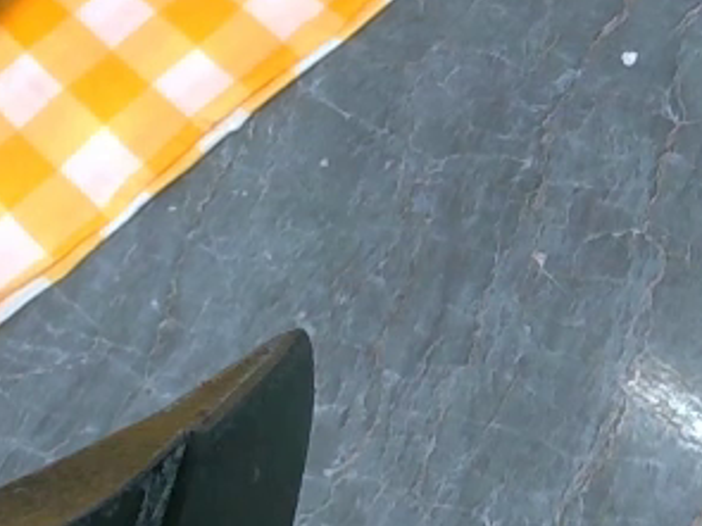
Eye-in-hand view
<question>I'm trying to tell which is farther from the camera, the point at column 165, row 13 or the point at column 84, row 505.</question>
<answer>point at column 165, row 13</answer>
<question>Camera distance of the point at column 341, row 60? (in centimetres) Digits only.</question>
<answer>40.1</answer>
<question>distance from camera to the point at column 334, row 129? (in centimetres) Digits only.</question>
<answer>39.2</answer>
<question>What depth does the camera see the point at column 124, row 74 at? (in centimetres) Digits only.</question>
<answer>40.7</answer>
<question>Measure how far the point at column 334, row 129 and the point at column 341, row 60 are from each other. (in centimetres) Digits only.</question>
<answer>3.2</answer>
<question>What's the z-distance of the point at column 74, row 243 from the camera? (in centimetres) Digits only.</question>
<answer>38.8</answer>
<question>Please report the distance between the lens and the point at column 684, row 305. (in centimetres) Digits only.</question>
<answer>34.8</answer>
<question>Give me the direct distance from the point at column 124, row 74 to the point at column 84, row 505. (in centimetres) Digits only.</question>
<answer>34.3</answer>
